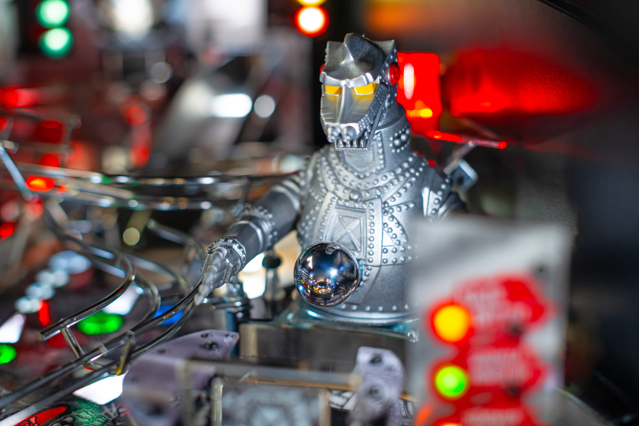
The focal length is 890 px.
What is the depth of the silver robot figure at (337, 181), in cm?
37.7
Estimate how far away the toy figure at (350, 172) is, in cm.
37.7
